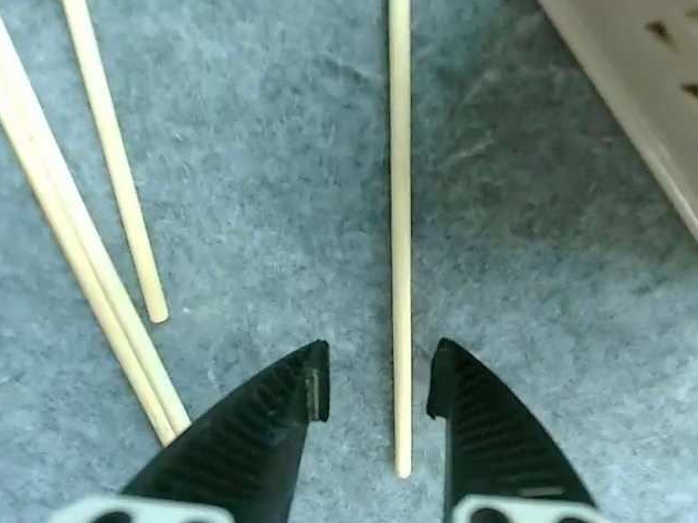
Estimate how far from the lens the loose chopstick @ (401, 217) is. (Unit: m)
Measured from the camera, the loose chopstick @ (401, 217) is 0.148 m away.

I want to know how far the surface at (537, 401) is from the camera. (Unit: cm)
In camera coordinates, the surface at (537, 401) has a depth of 16.7 cm.

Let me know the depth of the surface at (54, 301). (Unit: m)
The range from the camera to the surface at (54, 301) is 0.157 m.

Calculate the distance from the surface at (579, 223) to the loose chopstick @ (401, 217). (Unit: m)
Measured point to point, the surface at (579, 223) and the loose chopstick @ (401, 217) are 0.054 m apart.

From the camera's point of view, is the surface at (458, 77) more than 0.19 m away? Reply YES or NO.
NO

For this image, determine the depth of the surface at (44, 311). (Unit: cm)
From the lens, the surface at (44, 311) is about 15.7 cm away.

